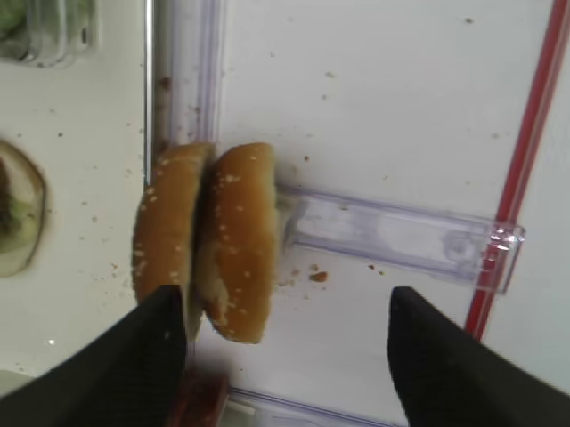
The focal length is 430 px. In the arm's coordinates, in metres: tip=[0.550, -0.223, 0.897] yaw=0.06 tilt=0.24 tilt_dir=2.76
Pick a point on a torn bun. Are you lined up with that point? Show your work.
Torn bun: pixel (236, 257)
Where the gripper would land: (335, 200)
Offset right in the picture ~ -0.028 m
Offset up in the picture ~ -0.001 m
Picture right, in the arm's axes = (cos(yaw), sin(yaw)) = (cos(0.06), sin(0.06)) = (0.998, 0.060)
Picture up, in the arm's axes = (-sin(yaw), cos(yaw)) = (-0.060, 0.998)
Move = offset right * picture right + offset up * picture up = -0.028 * (0.998, 0.060) + (-0.001) * (-0.060, 0.998) = (-0.028, -0.003) m
New position = tip + move = (0.550, -0.223) + (-0.028, -0.003) = (0.522, -0.226) m
Distance to move = sqrt((-0.028)**2 + (-0.003)**2) = 0.028 m
Lined up (within 0.02 m)? 0.028 >= 0.02, so no
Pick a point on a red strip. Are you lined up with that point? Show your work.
Red strip: pixel (547, 71)
Where the gripper would land: (335, 200)
Offset right in the picture ~ 0.095 m
Offset up in the picture ~ 0.067 m
Picture right, in the arm's axes = (cos(yaw), sin(yaw)) = (cos(0.06), sin(0.06)) = (0.998, 0.060)
Picture up, in the arm's axes = (-sin(yaw), cos(yaw)) = (-0.060, 0.998)
Move = offset right * picture right + offset up * picture up = 0.095 * (0.998, 0.060) + 0.067 * (-0.060, 0.998) = (0.091, 0.073) m
New position = tip + move = (0.550, -0.223) + (0.091, 0.073) = (0.641, -0.150) m
Distance to move = sqrt(0.091**2 + 0.073**2) = 0.117 m
Lined up (within 0.02 m)? 0.117 >= 0.02, so no
